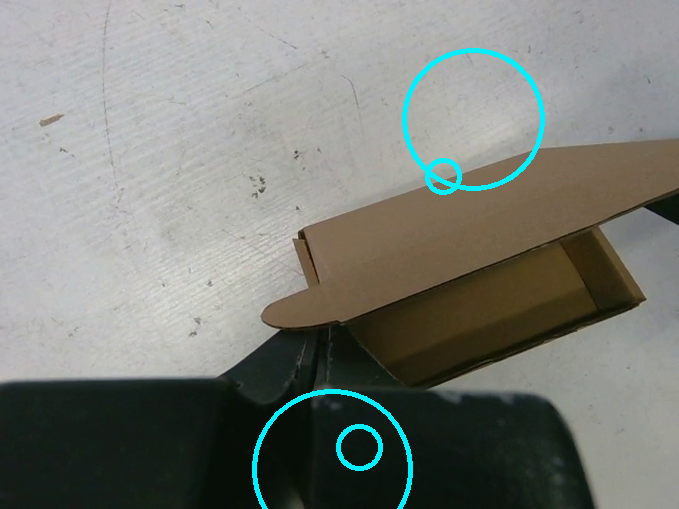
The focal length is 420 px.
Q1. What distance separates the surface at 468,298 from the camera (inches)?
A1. 7.9 inches

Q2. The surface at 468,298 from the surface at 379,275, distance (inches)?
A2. 4.0 inches

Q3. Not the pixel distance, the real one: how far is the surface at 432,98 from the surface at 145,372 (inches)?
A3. 8.1 inches

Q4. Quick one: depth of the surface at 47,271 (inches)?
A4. 8.1 inches

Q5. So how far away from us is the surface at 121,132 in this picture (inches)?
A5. 8.4 inches

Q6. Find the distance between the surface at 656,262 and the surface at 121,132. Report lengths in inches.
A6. 11.6 inches

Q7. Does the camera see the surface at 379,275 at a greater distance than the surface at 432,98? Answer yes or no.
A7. No

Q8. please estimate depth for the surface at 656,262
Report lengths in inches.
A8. 9.0 inches

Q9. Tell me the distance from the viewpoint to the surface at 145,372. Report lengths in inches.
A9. 8.1 inches

